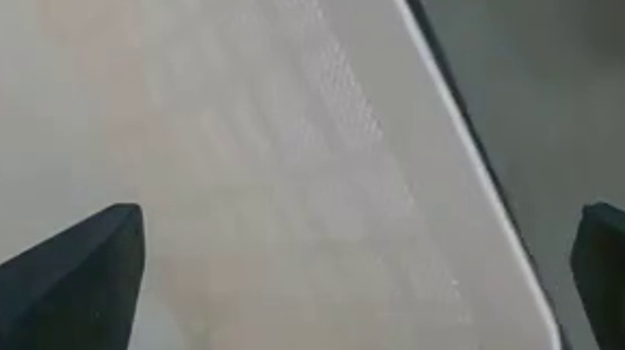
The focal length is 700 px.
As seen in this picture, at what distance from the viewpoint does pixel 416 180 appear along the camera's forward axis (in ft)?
0.71

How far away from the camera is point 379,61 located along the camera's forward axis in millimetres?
204

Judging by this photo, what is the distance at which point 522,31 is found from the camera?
1.92m

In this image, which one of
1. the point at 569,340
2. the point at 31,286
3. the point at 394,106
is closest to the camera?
the point at 31,286

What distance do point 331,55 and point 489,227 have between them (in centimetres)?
7.0

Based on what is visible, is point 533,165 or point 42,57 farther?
point 533,165

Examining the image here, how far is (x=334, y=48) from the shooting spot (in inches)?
8.45

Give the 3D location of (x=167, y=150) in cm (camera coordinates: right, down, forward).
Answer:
(-6.4, -1.1, 31.2)

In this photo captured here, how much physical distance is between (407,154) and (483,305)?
5.3 centimetres

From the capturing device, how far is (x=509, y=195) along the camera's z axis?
1.79 meters

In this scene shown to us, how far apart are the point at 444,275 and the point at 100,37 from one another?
0.18 metres

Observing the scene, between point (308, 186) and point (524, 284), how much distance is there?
0.282ft

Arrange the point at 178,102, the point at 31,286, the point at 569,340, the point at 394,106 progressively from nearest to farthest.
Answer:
the point at 31,286
the point at 394,106
the point at 178,102
the point at 569,340

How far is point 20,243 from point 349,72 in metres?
0.19

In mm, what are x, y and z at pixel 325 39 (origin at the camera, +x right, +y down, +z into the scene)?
(4, -42, 215)

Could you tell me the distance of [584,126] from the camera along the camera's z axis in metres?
2.01

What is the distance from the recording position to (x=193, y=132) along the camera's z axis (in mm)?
295

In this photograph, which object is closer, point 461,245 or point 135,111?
point 461,245

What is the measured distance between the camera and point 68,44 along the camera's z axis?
328 millimetres

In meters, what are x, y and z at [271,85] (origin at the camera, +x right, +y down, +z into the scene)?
(-0.014, -0.032, 0.246)

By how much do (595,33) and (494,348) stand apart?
6.925 feet

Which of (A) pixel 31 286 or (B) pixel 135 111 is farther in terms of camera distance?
(B) pixel 135 111

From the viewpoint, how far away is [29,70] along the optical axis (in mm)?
332
